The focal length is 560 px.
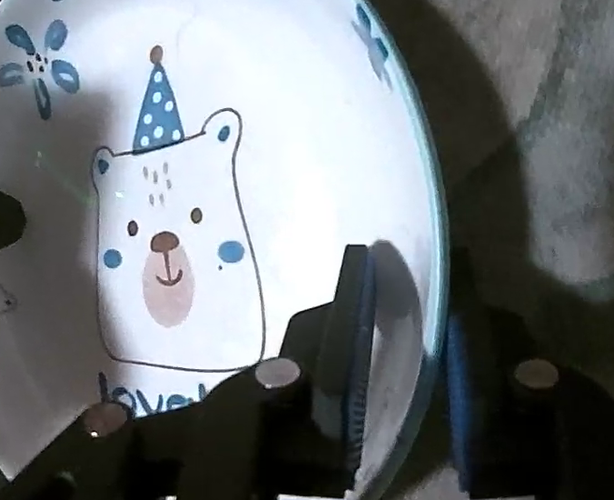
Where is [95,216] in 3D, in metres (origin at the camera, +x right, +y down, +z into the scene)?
(-0.071, -0.008, 0.179)

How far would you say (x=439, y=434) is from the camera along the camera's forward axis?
0.14 metres

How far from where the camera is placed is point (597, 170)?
0.388ft

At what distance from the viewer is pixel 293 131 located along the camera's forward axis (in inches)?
5.58

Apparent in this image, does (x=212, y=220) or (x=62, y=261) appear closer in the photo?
(x=212, y=220)

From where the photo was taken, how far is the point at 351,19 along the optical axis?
11.1 cm

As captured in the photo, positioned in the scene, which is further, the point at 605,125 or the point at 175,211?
the point at 175,211

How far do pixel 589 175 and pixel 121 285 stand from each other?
0.14 meters

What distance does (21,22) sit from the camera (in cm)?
16.1

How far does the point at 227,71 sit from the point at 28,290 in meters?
0.11

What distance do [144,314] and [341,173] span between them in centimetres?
8.1

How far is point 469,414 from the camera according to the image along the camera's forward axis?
0.08 m

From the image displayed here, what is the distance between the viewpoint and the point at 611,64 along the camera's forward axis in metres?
0.12

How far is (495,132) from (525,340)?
60 millimetres

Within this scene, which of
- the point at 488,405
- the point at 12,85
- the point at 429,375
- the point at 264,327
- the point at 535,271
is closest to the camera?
the point at 488,405

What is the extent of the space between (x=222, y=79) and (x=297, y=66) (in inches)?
1.02

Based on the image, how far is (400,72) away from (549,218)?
0.05 m

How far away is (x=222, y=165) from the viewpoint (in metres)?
0.15

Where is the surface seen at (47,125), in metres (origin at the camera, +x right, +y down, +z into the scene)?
(-0.094, -0.039, 0.181)

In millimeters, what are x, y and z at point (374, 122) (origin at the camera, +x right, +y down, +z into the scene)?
(15, -29, 123)

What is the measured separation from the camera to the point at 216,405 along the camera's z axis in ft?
0.26

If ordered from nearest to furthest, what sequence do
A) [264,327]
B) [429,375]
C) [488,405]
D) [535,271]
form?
[488,405]
[429,375]
[535,271]
[264,327]
